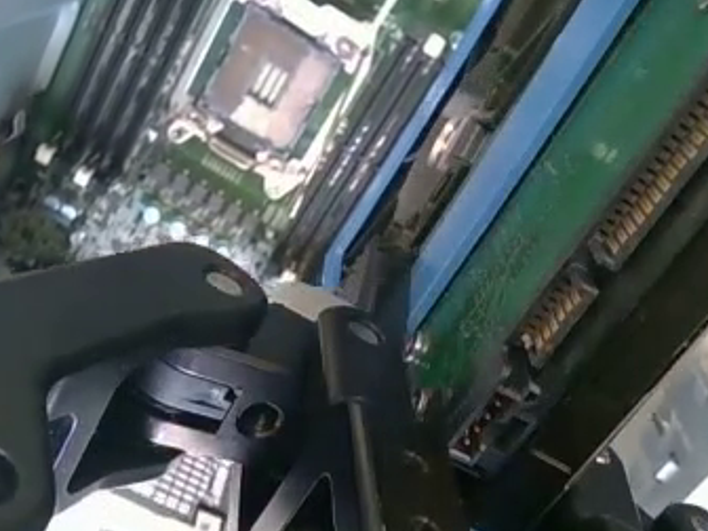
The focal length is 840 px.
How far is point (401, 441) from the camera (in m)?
0.095
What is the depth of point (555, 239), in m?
0.114
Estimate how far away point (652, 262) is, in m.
0.104
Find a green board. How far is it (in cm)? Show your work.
Pixel: (622, 112)
Edge pixels: (430, 389), (696, 5)
Size in pixels = √((696 − 430)² + (389 − 5)²) = 467 px
Physical size ≈ 6.4 cm
Depth = focal length × physical size / size in pixels = 840 × 6.4 / 467 = 11.5 cm
